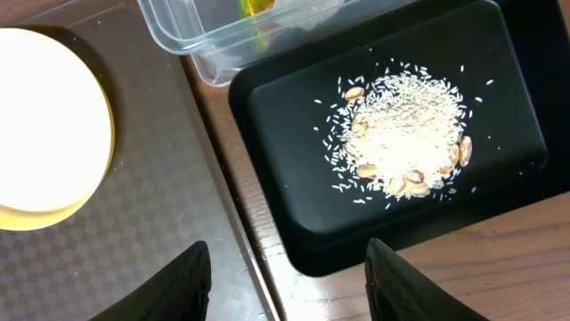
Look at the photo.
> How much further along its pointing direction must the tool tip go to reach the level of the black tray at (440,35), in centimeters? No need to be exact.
roughly 22 cm
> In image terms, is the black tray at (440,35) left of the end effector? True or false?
false
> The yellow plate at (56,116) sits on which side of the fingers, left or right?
left
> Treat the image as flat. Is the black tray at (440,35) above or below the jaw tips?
above
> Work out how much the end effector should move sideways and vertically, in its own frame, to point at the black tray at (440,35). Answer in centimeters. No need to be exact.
right by 14 cm and up by 7 cm
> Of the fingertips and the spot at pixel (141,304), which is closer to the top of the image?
the fingertips
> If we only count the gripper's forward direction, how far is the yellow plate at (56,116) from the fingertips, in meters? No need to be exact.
roughly 0.20 m
